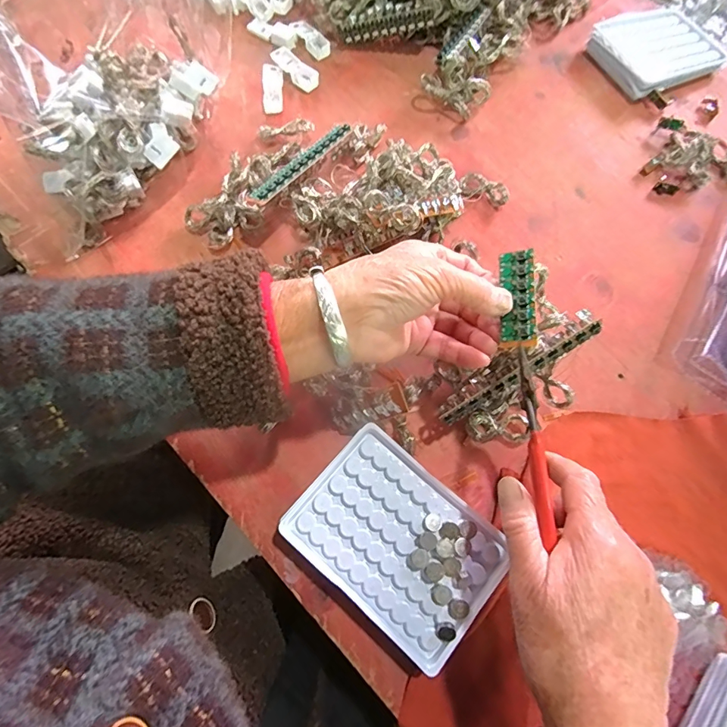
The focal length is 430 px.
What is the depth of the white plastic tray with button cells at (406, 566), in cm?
29.2
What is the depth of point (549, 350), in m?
0.281
